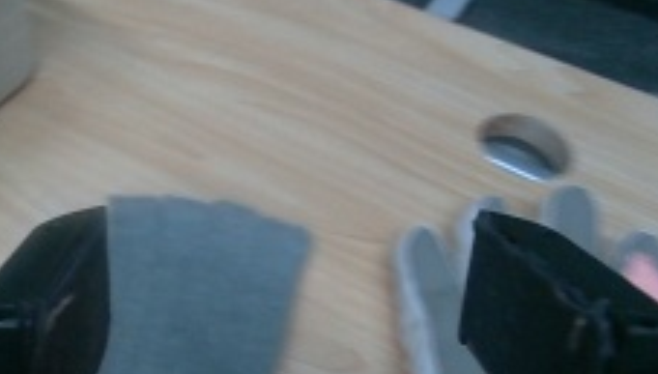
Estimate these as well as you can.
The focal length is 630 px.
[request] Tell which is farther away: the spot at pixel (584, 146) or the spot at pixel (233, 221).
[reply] the spot at pixel (584, 146)
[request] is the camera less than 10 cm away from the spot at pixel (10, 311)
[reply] yes
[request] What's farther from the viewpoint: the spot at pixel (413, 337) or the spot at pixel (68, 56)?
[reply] the spot at pixel (68, 56)
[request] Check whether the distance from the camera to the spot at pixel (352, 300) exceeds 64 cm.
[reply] no
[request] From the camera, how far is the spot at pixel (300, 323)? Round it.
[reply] approximately 27 cm
